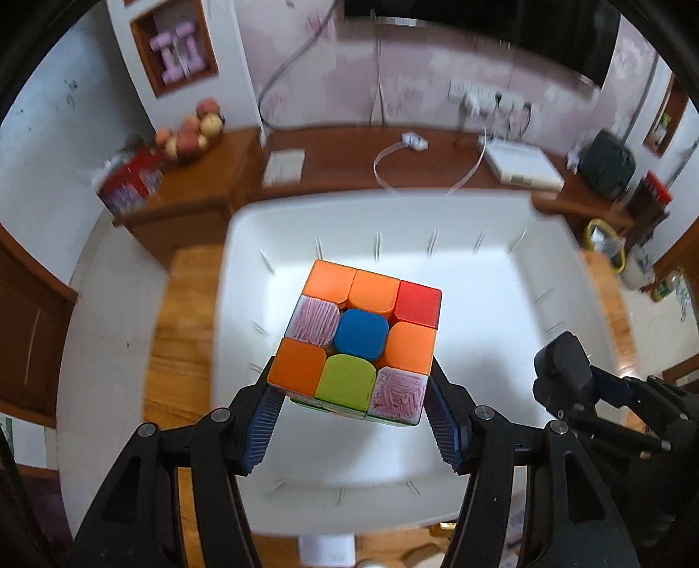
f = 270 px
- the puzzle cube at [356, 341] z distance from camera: 9.7 cm
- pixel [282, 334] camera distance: 23.8 cm
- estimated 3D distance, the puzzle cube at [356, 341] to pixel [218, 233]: 78.5 cm
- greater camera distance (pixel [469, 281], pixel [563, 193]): pixel [563, 193]
